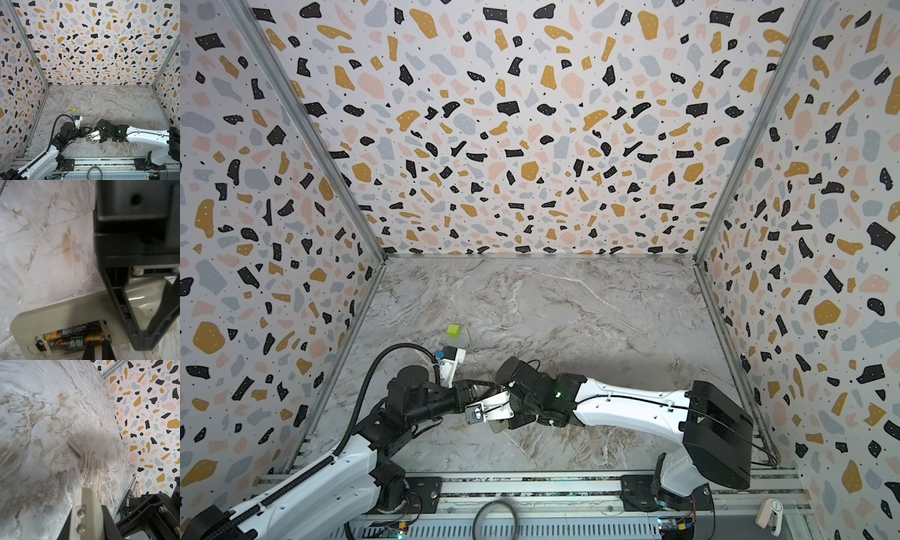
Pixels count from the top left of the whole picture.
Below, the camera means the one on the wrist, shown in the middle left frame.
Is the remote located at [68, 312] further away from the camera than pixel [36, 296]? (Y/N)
N
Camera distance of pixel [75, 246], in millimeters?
224 millimeters
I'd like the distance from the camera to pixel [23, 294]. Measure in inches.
7.2 inches
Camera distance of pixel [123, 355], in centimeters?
23.8 centimeters
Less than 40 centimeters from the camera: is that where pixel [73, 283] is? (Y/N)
Y
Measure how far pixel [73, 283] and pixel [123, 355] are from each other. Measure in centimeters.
15.7 centimeters
